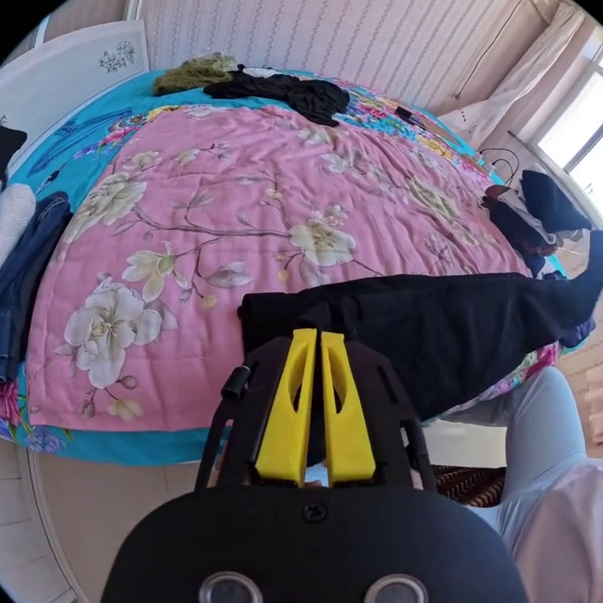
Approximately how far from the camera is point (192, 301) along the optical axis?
0.26 meters

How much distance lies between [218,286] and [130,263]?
0.13 metres

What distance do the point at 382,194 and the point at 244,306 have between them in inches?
16.67

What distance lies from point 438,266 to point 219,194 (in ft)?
1.36

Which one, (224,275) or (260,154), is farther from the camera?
(260,154)

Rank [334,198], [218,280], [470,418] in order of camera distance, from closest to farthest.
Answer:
1. [218,280]
2. [334,198]
3. [470,418]

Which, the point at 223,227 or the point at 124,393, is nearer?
the point at 124,393

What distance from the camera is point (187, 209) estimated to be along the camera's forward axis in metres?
0.33

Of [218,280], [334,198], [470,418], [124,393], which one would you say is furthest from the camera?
[470,418]

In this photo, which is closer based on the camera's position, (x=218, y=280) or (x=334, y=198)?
(x=218, y=280)

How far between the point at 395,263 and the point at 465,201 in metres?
0.51

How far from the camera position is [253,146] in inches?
18.12

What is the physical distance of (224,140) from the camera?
1.480ft

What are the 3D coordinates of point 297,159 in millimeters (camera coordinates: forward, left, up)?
(465, 13, 311)

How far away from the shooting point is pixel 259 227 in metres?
0.33

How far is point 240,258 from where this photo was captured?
0.30m

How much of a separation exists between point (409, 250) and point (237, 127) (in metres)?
0.51

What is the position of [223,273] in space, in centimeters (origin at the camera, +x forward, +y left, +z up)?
(28.6, 9.8, 3.7)

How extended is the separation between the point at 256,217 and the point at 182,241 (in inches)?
4.46

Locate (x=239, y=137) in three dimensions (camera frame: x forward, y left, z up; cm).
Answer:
(47.0, 15.2, 38.7)

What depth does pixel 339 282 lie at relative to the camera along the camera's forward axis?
1.054 ft

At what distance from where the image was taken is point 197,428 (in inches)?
8.53

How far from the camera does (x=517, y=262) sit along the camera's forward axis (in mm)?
503
